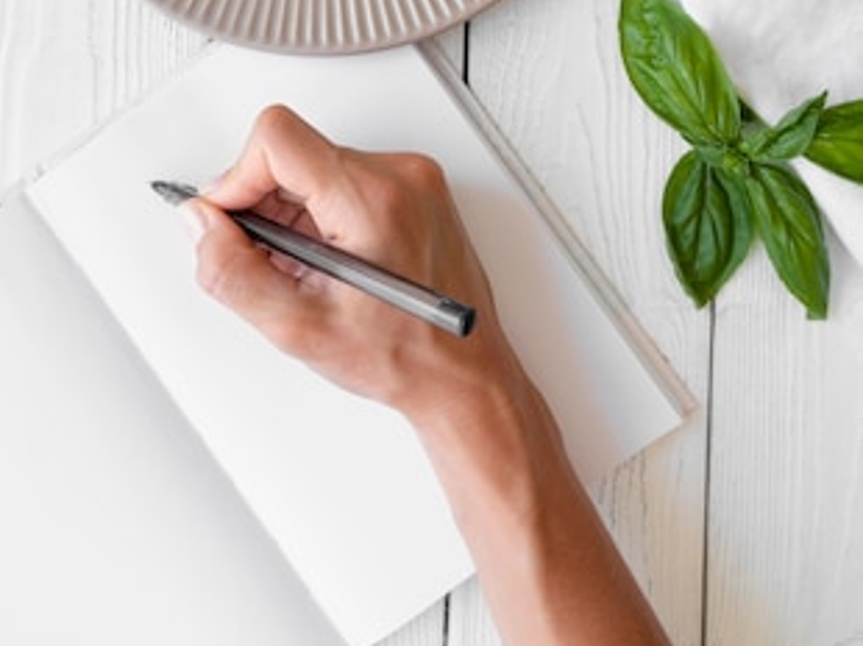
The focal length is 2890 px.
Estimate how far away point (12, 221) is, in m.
1.039
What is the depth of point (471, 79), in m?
1.056
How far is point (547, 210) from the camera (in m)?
1.051
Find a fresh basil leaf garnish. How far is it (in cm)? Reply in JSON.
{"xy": [733, 157], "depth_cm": 102.8}
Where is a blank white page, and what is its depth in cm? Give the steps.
Pixel: (296, 413)
Edges: (140, 107), (469, 569)
Size in the image = √((469 - 140)² + (569 - 107)²) = 567 px
Actual size ≈ 20.4 cm
Distance = focal length × actual size / size in the image = 2890 × 20.4 / 567 = 104.0 cm
